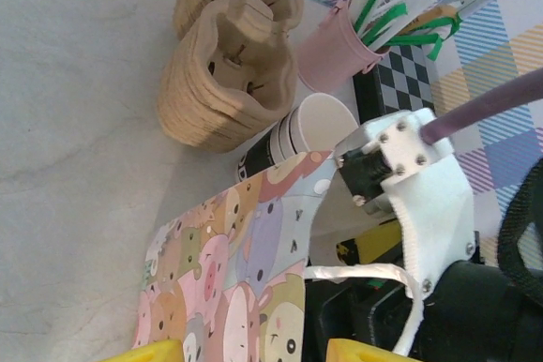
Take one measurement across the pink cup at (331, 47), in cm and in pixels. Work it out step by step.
Physical size ≈ 8.6 cm
Opposite edges: (316, 29), (353, 75)
Size in pixels = √((353 − 316)² + (75 − 29)²) = 59 px
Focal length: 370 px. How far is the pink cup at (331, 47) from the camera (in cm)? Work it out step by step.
Distance = focal length × physical size ÷ size in pixels = 370 × 8.6 ÷ 59 = 53.9 cm
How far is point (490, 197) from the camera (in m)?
0.716
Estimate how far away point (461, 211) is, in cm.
17.2
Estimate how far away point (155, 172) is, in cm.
41.2
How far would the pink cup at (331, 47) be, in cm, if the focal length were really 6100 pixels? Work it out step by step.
Distance = focal length × physical size ÷ size in pixels = 6100 × 8.6 ÷ 59 = 889.2 cm
